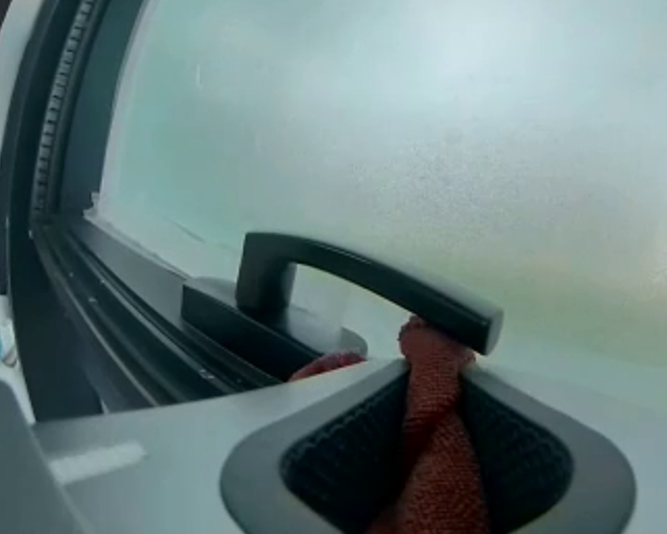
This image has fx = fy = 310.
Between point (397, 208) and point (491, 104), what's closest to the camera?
Point (491, 104)

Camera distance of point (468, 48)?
11.7 cm

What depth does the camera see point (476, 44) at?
11.4 cm

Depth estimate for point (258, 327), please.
15.1 cm

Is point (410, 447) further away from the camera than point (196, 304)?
Nope

